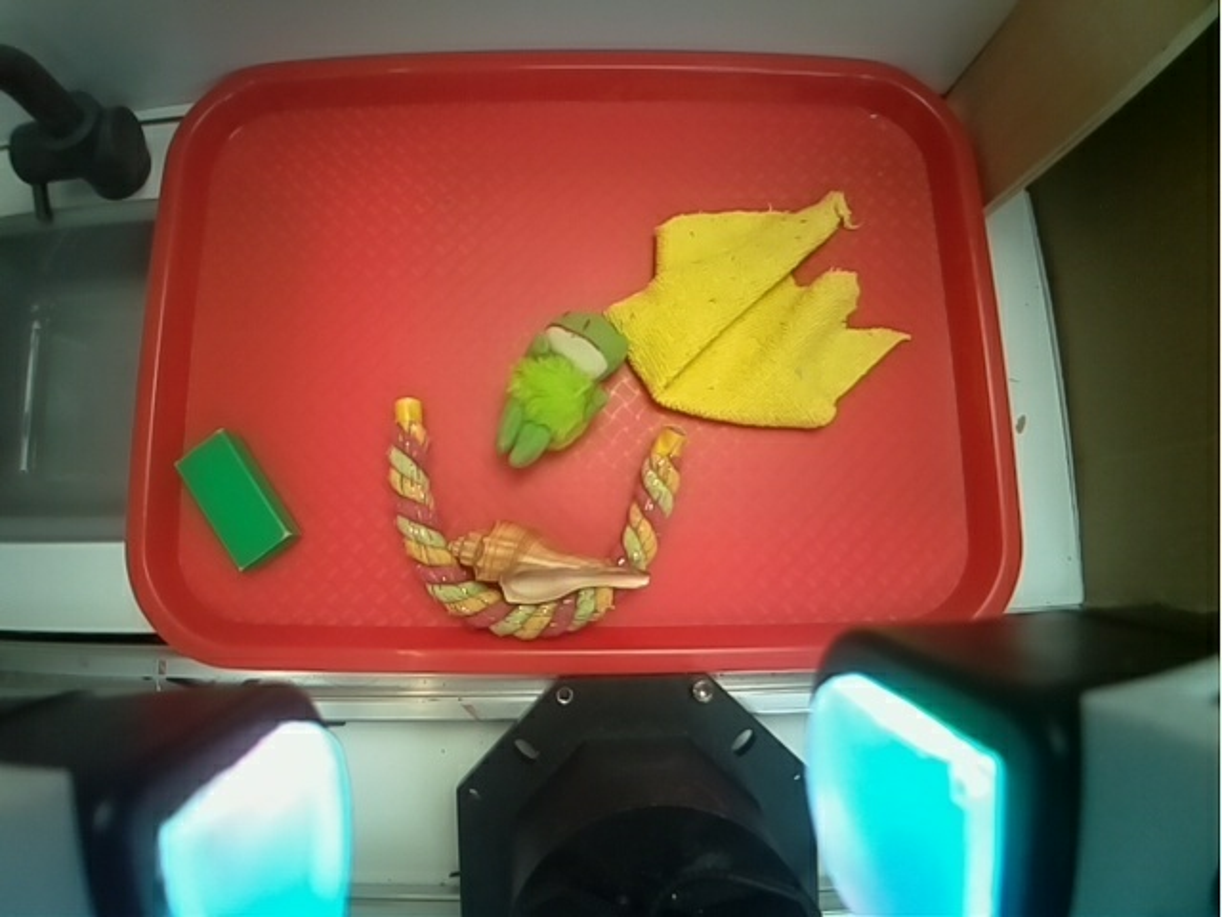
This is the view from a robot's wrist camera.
- How far apart are the tray @ (346,230) and the yellow cloth @ (755,325) in real space, point to point? Report lengths in centimeters.
- Around 20.4 cm
- The block width? Report lengths in centimeters.
- Around 3.4 cm
- Could you tell me the width of the tray? Report lengths in centimeters.
- Around 40.6 cm
- Distance between the seashell @ (545,562) and the fuzzy light-green knot @ (556,392) please
Report lengths in centimeters.
- Around 7.1 cm
- depth of the block
Report lengths in centimeters.
- Around 27.8 cm
